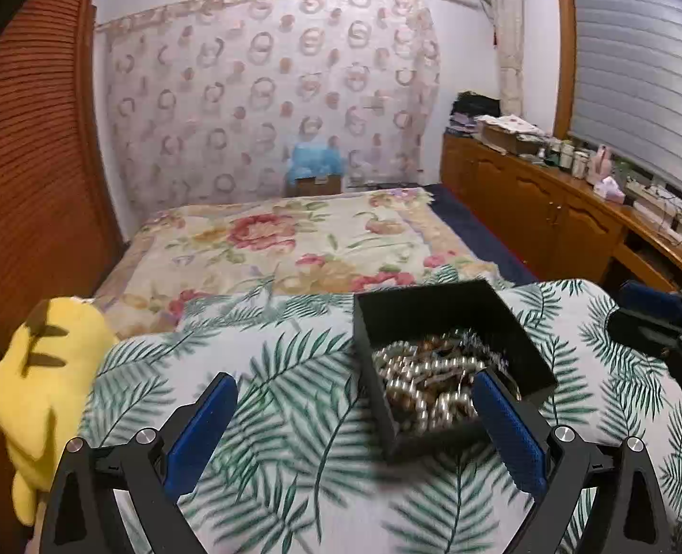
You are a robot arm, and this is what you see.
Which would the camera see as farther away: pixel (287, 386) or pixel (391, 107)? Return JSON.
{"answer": "pixel (391, 107)"}

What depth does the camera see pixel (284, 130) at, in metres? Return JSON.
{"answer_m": 1.76}

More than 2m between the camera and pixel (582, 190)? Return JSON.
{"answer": false}

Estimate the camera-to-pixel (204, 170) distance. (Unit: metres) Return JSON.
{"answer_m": 1.74}

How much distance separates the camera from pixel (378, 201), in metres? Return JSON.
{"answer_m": 1.27}

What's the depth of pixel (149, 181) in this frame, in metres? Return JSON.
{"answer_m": 1.65}

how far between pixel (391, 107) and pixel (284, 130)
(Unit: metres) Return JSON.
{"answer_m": 0.75}

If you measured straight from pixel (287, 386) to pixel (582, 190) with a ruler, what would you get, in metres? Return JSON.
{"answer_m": 1.47}

